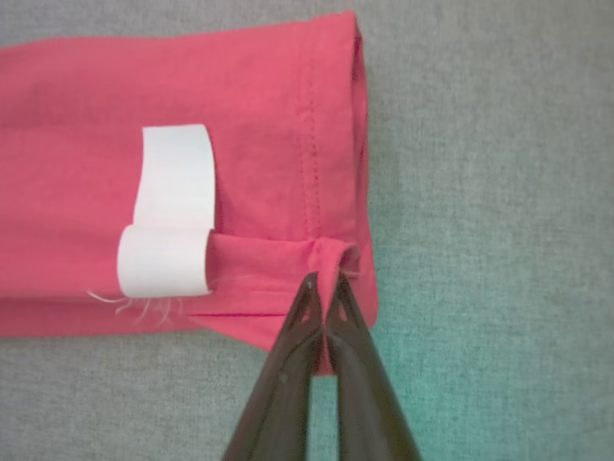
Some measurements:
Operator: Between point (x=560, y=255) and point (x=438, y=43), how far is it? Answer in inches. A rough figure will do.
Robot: 4 in
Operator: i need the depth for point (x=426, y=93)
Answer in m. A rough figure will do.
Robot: 0.13 m
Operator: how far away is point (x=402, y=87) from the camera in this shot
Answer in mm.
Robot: 133 mm
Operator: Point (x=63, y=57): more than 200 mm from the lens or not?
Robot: nope
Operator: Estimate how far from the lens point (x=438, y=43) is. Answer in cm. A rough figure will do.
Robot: 14 cm
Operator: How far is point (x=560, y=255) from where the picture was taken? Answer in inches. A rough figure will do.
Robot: 5 in
